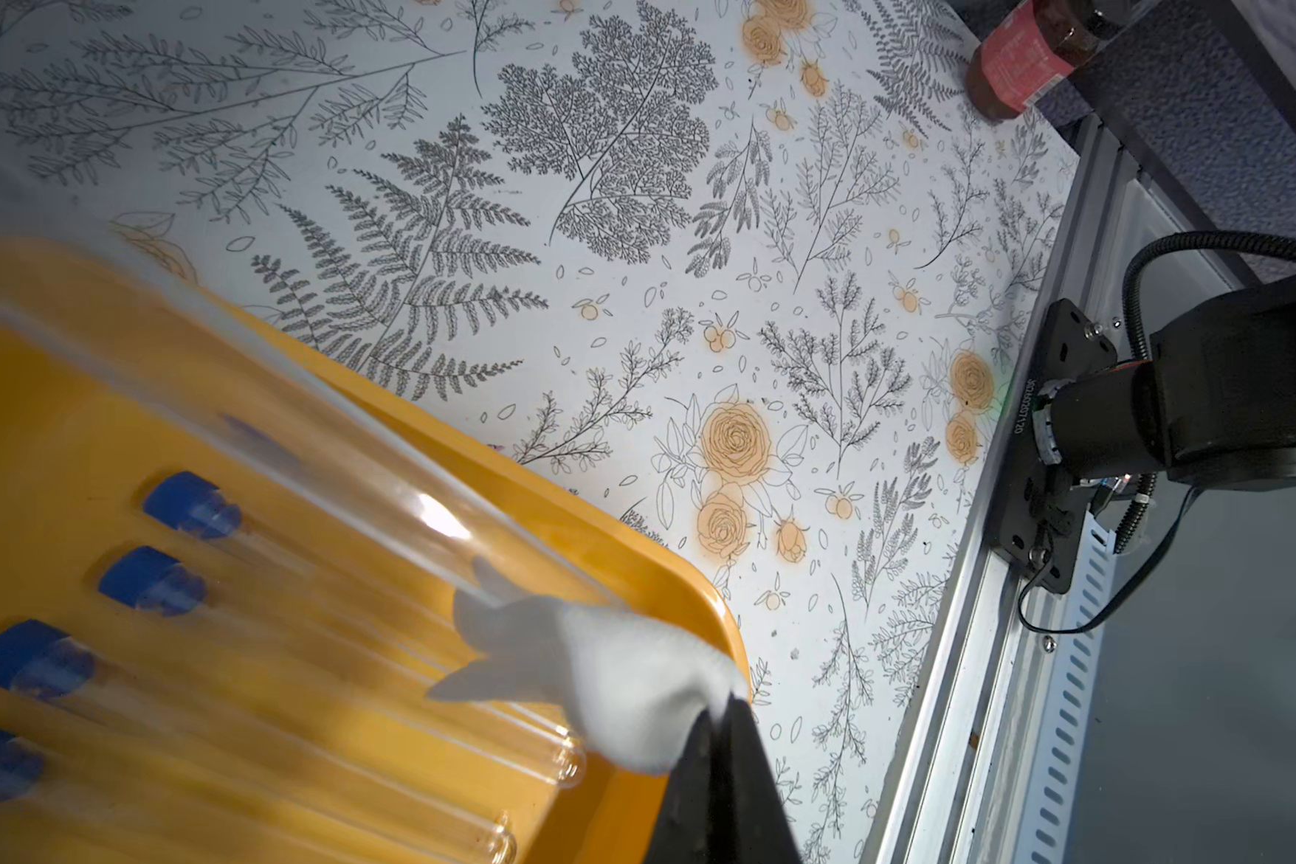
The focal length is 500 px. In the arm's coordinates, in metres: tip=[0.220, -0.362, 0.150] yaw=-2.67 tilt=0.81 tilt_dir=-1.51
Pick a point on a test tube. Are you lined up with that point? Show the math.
Test tube: pixel (373, 795)
Going straight down, the gripper lands at: (595, 644)
Offset right in the image ≈ -0.074 m
Offset up in the image ≈ -0.041 m
Image right, in the arm's axes = (cos(yaw), sin(yaw)) = (cos(-2.67), sin(-2.67)) = (-0.891, -0.454)
Image up, in the arm's axes = (-sin(yaw), cos(yaw)) = (0.454, -0.891)
Move = offset right × image right + offset up × image up = -0.074 × (-0.891, -0.454) + (-0.041) × (0.454, -0.891) = (0.047, 0.070) m
New position = tip + move = (0.220, -0.362) + (0.047, 0.070) = (0.267, -0.292) m
Length of the move = √(0.047² + 0.070²) = 0.084 m
Lined up (within 0.02 m)? 0.084 ≥ 0.02, so no
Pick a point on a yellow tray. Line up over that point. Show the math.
Yellow tray: pixel (584, 837)
Going straight down, the gripper lands at: (595, 644)
Offset right in the image ≈ -0.001 m
Offset up in the image ≈ -0.064 m
Image right, in the arm's axes = (cos(yaw), sin(yaw)) = (cos(-2.67), sin(-2.67)) = (-0.891, -0.454)
Image up, in the arm's axes = (-sin(yaw), cos(yaw)) = (0.454, -0.891)
Move = offset right × image right + offset up × image up = -0.001 × (-0.891, -0.454) + (-0.064) × (0.454, -0.891) = (-0.028, 0.057) m
New position = tip + move = (0.220, -0.362) + (-0.028, 0.057) = (0.192, -0.305) m
Length of the move = √((-0.028)² + 0.057²) = 0.064 m
Lined up before the move (within 0.02 m)? 0.064 ≥ 0.02, so no
